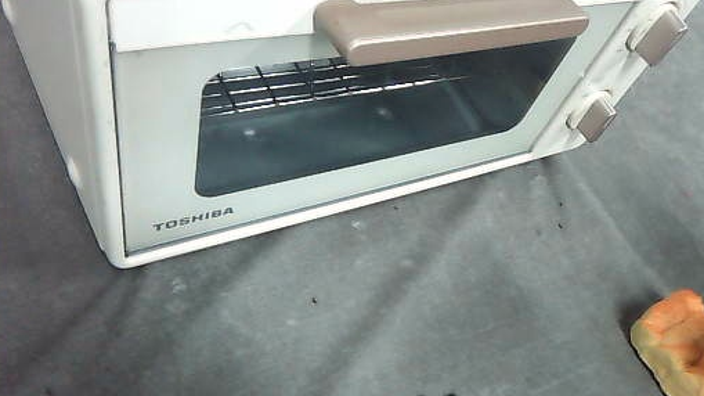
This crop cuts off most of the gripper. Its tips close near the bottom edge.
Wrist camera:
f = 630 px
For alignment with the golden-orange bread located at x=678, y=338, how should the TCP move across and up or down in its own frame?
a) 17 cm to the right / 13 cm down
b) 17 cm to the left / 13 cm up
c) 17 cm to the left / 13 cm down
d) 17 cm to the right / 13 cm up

a

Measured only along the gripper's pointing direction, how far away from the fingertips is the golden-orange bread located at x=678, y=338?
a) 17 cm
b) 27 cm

b

